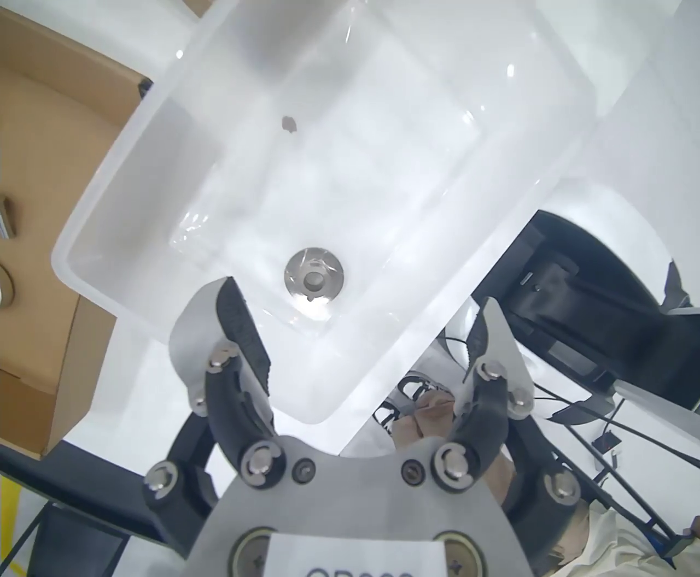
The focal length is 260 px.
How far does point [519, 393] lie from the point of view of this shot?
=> 3.3 in.
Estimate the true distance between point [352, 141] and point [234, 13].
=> 5.0 in.
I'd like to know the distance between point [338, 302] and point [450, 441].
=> 8.3 in.
